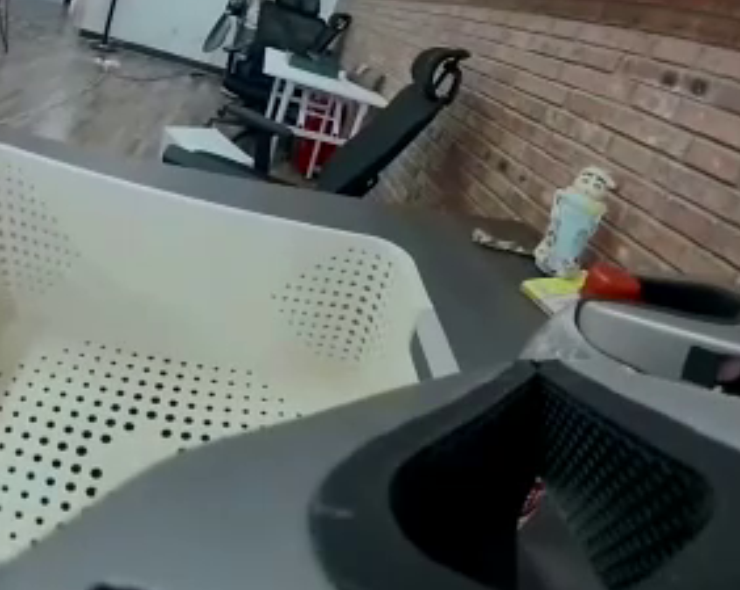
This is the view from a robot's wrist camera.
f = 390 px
Distance of the spot at pixel <638, 315> from camera < 0.079 meters? no
Distance of the spot at pixel <371, 140> from camera < 2 meters? yes
Distance of the spot at pixel <426, 32> from camera < 3 meters? yes
Distance of the spot at pixel <534, 297> from camera < 1 meter? yes
Distance of the spot at pixel <237, 195> from camera < 1.4 meters? yes
Distance of the spot at pixel <612, 184> from camera < 1.3 meters? yes
Measure the spot at pixel <612, 184> to the spot at pixel <625, 179>, straight line. Answer in m. Just the number. 0.068
